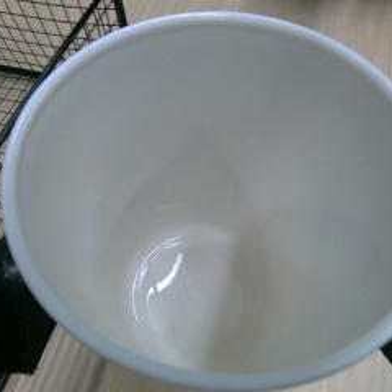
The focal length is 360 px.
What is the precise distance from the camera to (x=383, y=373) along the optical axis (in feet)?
0.639

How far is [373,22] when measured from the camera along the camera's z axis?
344 millimetres

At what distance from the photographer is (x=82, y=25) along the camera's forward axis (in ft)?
0.620

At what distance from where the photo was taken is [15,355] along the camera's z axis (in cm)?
7.3

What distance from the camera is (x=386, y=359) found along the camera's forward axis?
199 mm

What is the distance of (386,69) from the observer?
31.2cm

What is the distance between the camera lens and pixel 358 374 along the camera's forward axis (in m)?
0.194

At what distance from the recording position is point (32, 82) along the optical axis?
312 mm

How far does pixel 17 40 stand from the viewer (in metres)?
0.342
